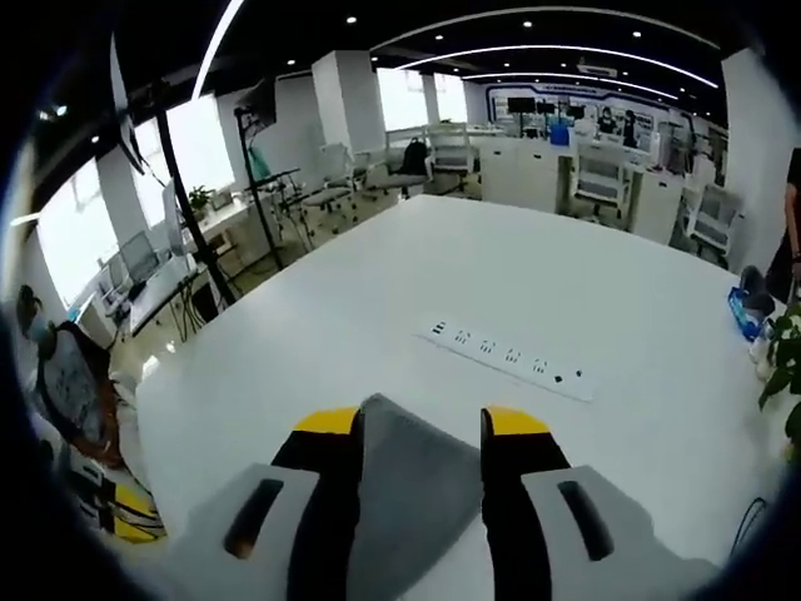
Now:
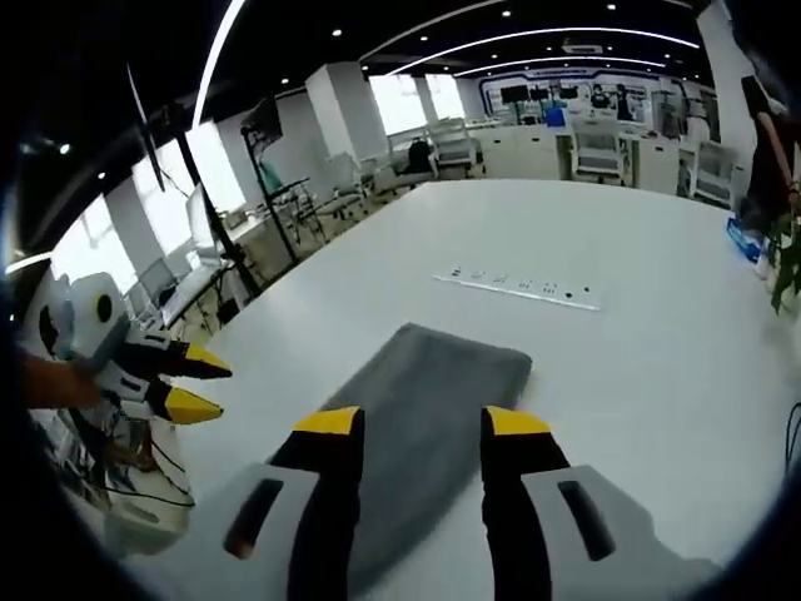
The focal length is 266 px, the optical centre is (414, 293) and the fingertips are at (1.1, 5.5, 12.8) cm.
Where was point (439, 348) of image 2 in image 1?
[412, 433]
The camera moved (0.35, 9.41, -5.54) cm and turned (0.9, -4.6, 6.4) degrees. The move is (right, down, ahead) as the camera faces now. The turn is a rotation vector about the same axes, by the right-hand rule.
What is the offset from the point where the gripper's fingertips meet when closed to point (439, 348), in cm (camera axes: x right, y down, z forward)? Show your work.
Same point in image 1: (412, 433)
Lens distortion: too large to triangulate
Estimated depth: about 31.4 cm
Right of the camera: about 3.1 cm
Down from the camera: about 6.7 cm
Offset = (right, down, depth) - fingertips = (3.1, 6.7, 31.4) - (1.1, 5.5, 12.8) = (2.0, 1.2, 18.6) cm
Between the fingers? no
